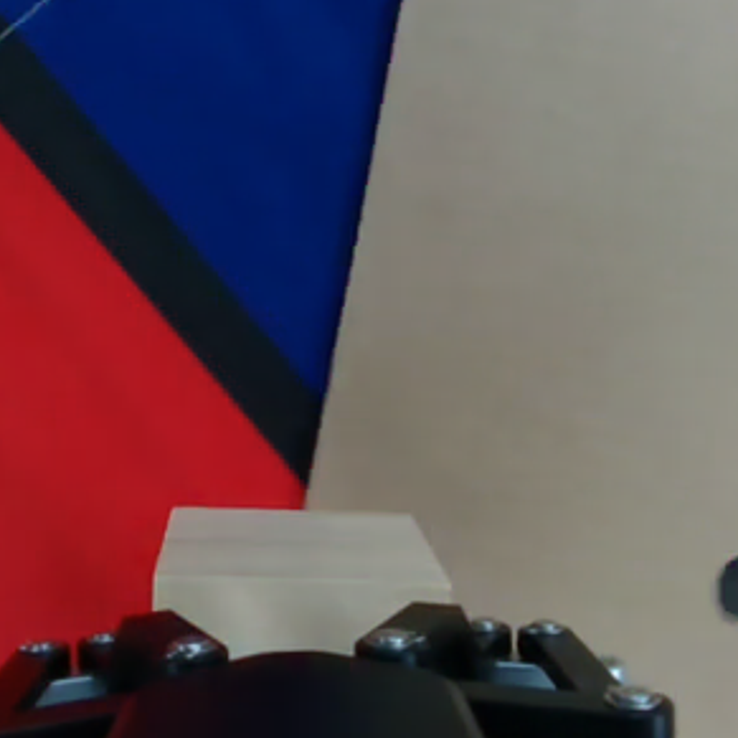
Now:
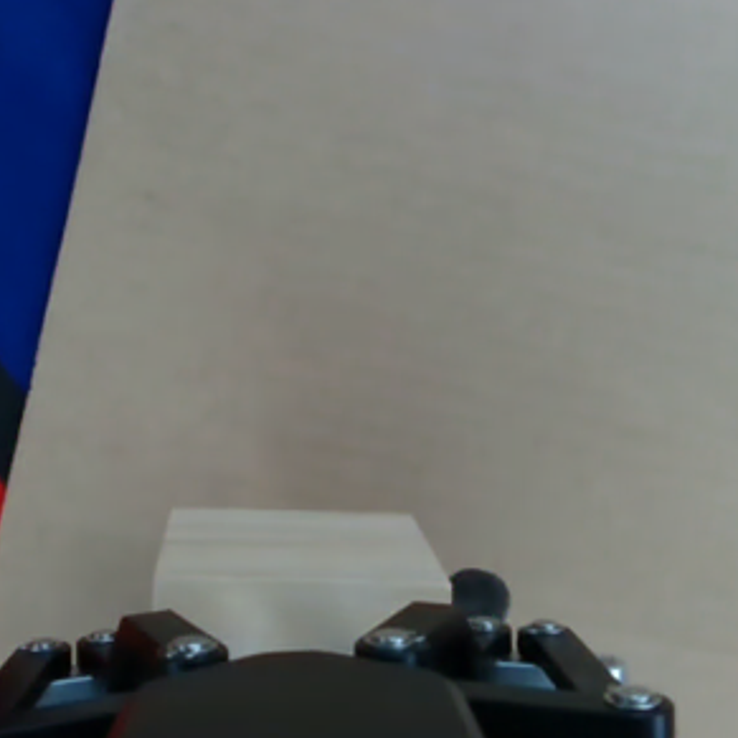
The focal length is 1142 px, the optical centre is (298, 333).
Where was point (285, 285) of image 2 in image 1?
[563, 283]
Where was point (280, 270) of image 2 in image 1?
[558, 268]
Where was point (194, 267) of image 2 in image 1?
[475, 270]
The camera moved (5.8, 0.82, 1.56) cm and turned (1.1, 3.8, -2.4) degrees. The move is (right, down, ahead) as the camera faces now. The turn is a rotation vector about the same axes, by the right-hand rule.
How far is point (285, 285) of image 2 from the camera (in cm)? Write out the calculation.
Same point in image 1: (563, 283)
Lens distortion: small
Without the rotation = (563, 283) rotated by (-1.1, -3.8, 2.4) degrees = (486, 315)
Parallax in x = 486 − 285 = 201 px
Pixels from centre = 486 − 298 = 188 px
Depth = (focal length × move right − pixels from centre × move ahead) / parallax = (1142 × 5.8 − 188 × 1.56) / 201 = (6623.6 − 293.28) / 201 = 6330.32 / 201 = 31.5 cm
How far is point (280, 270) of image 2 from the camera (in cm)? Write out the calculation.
Same point in image 1: (558, 268)
Lens distortion: small
Without the rotation = (558, 268) rotated by (-1.1, -3.8, 2.4) degrees = (481, 300)
Parallax in x = 481 − 280 = 201 px
Pixels from centre = 481 − 298 = 183 px
Depth = (focal length × move right − pixels from centre × move ahead) / parallax = (1142 × 5.8 − 183 × 1.56) / 201 = (6623.6 − 285.48) / 201 = 6338.12 / 201 = 31.5 cm
